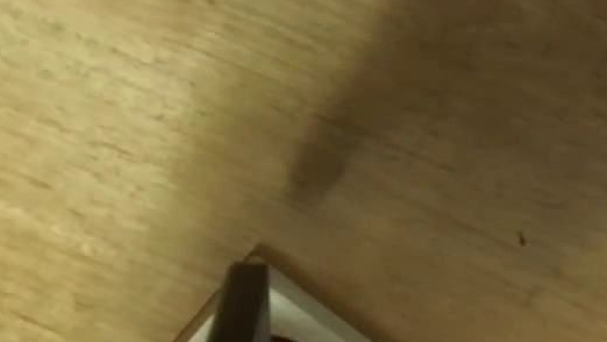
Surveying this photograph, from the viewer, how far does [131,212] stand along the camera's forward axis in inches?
8.00

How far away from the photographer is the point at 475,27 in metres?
0.19

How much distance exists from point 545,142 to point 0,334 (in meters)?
0.14

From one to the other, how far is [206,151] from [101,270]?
1.57 inches

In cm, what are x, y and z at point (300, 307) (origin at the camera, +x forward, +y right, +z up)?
(20.8, -0.1, -3.3)

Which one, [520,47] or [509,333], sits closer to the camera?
[520,47]

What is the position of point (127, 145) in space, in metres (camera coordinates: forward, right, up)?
(0.198, -0.040, 0.006)

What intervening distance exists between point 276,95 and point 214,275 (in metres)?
0.05

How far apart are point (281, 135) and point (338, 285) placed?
40mm

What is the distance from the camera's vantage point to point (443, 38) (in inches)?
7.41

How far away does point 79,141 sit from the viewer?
198 millimetres

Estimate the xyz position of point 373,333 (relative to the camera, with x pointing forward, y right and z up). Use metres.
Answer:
(0.212, 0.018, -0.040)

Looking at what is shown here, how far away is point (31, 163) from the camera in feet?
0.66

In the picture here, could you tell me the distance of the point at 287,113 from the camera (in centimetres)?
19.4

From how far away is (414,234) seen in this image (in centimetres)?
20.3

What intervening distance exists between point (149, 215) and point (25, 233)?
0.098 ft

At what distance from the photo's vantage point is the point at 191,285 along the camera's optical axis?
20.9 centimetres

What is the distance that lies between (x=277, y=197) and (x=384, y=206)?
0.03 m

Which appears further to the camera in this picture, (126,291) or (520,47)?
(126,291)

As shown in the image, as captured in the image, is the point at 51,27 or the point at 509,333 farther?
the point at 509,333

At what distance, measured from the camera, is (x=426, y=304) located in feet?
0.68
